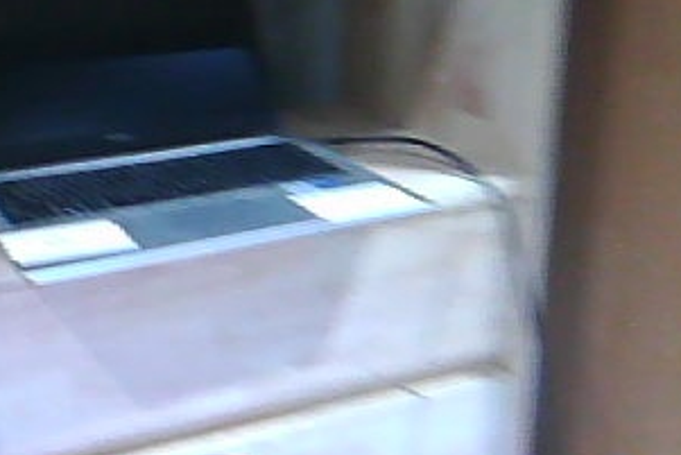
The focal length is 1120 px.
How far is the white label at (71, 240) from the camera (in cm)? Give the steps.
Actual size ≈ 8.2 cm
Endpoints: (7, 251), (125, 232)
Size in pixels = sqrt((125 - 7)^2 + (251 - 232)^2) = 120 px
Depth = focal length * actual size / size in pixels = 1120 * 8.2 / 120 = 76.5 cm
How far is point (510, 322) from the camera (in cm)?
93.1
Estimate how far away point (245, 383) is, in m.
0.851
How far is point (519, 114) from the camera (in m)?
0.910
